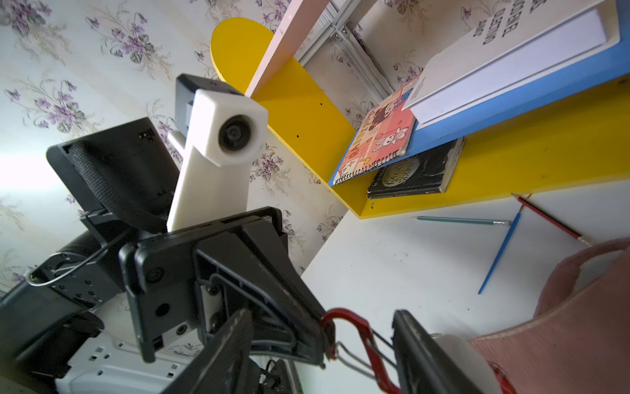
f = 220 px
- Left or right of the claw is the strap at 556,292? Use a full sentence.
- To center on the strap at 556,292, the arm must translate right.
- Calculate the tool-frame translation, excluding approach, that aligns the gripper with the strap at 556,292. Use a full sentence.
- The alignment correction needed for the strap at 556,292 in the end effector's frame is 24.8cm to the right and 9.8cm down.
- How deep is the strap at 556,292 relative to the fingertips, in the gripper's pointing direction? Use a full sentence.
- Along the gripper's pointing direction, the strap at 556,292 lies ahead of the fingertips by 10.3cm.
